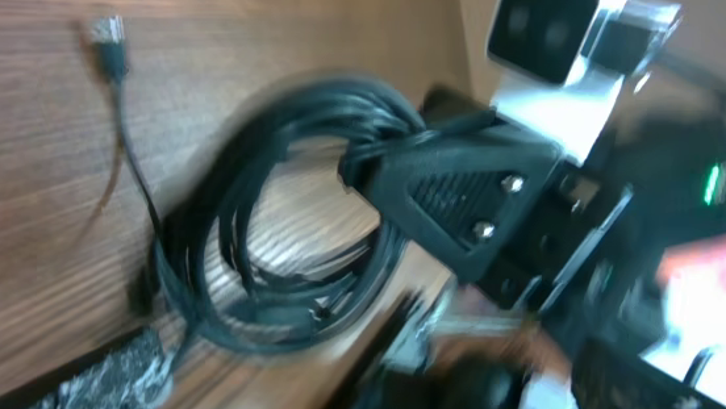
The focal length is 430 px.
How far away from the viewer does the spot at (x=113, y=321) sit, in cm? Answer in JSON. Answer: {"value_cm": 24.3}
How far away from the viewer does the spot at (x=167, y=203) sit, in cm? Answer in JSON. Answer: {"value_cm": 27.2}
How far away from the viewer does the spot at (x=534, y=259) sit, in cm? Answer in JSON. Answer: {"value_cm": 17.6}
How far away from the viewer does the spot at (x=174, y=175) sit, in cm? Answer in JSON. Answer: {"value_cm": 27.6}
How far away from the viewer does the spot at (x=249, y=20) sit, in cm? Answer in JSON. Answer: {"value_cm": 33.1}
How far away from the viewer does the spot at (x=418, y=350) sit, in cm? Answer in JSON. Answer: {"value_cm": 51.2}
